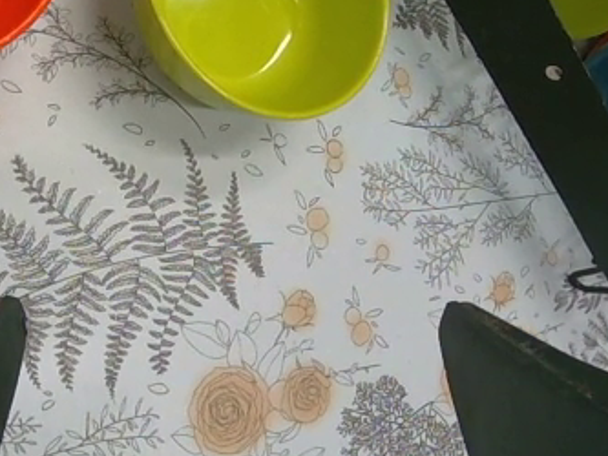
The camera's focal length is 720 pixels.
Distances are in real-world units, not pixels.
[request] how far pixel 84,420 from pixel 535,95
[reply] That's roughly 27 cm.
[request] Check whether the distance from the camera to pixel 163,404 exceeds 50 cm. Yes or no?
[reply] No
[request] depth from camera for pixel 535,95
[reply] Looks like 37 cm.
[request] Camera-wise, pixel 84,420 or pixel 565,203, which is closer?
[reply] Pixel 84,420 is the nearer one.
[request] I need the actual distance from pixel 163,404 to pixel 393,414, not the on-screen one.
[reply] Roughly 13 cm.
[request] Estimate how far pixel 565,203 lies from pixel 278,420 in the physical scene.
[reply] Estimated: 20 cm.
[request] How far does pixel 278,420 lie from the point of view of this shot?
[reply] Somewhere near 32 cm.
